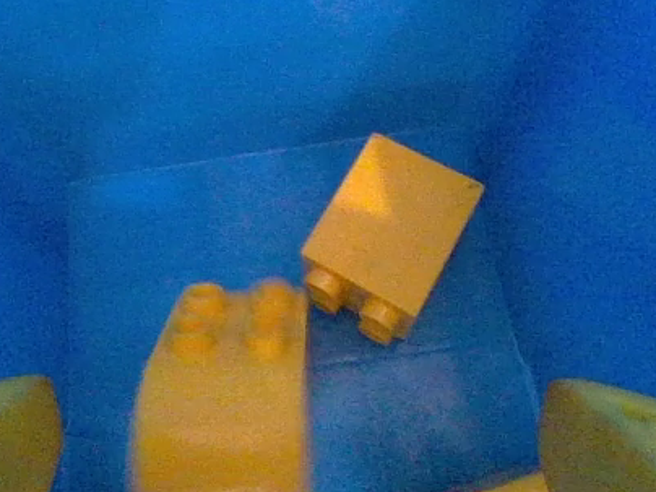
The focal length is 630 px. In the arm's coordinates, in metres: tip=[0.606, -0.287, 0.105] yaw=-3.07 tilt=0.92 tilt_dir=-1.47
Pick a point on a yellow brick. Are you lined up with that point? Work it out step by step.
Yellow brick: pixel (202, 458)
Spot straight below the gripper: (308, 445)
Gap right in the image ≈ -0.018 m
Gap up in the image ≈ -0.005 m
Image right, in the arm's axes = (cos(yaw), sin(yaw)) = (cos(-3.07), sin(-3.07)) = (-0.997, -0.072)
Image up, in the arm's axes = (-sin(yaw), cos(yaw)) = (0.072, -0.997)
Move = gap right * image right + gap up * image up = -0.018 * (-0.997, -0.072) + (-0.005) * (0.072, -0.997) = (0.018, 0.006) m
Target = tip + move = (0.606, -0.287) + (0.018, 0.006) = (0.624, -0.281) m
Distance to move = sqrt(0.018^2 + 0.006^2) = 0.019 m
Lined up (within 0.02 m)? 0.019 < 0.02, so yes
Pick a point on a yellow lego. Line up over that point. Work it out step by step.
Yellow lego: pixel (382, 239)
Spot straight below the gripper: (308, 445)
Gap right in the image ≈ 0.018 m
Gap up in the image ≈ 0.045 m
Image right, in the arm's axes = (cos(yaw), sin(yaw)) = (cos(-3.07), sin(-3.07)) = (-0.997, -0.072)
Image up, in the arm's axes = (-sin(yaw), cos(yaw)) = (0.072, -0.997)
Move = gap right * image right + gap up * image up = 0.018 * (-0.997, -0.072) + 0.045 * (0.072, -0.997) = (-0.015, -0.046) m
Target = tip + move = (0.606, -0.287) + (-0.015, -0.046) = (0.591, -0.333) m
Distance to move = sqrt((-0.015)^2 + (-0.046)^2) = 0.048 m
Lined up to begin with (within 0.02 m)? 0.048 >= 0.02, so no
